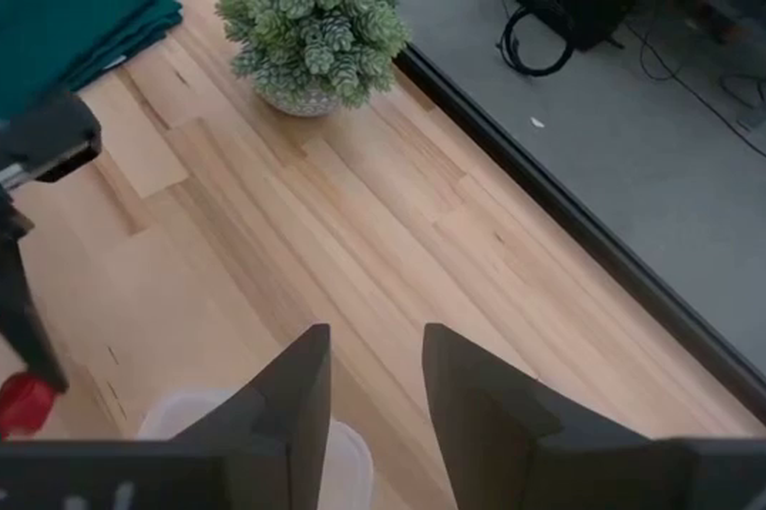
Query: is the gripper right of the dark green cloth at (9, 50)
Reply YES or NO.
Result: YES
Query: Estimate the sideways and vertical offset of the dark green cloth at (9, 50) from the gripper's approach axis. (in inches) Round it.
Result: 11 in to the left, 3 in up
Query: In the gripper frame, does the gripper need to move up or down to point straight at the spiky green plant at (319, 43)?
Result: up
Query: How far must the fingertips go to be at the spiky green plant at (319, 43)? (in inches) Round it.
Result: 11 in
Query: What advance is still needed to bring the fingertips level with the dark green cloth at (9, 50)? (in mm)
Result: 315 mm
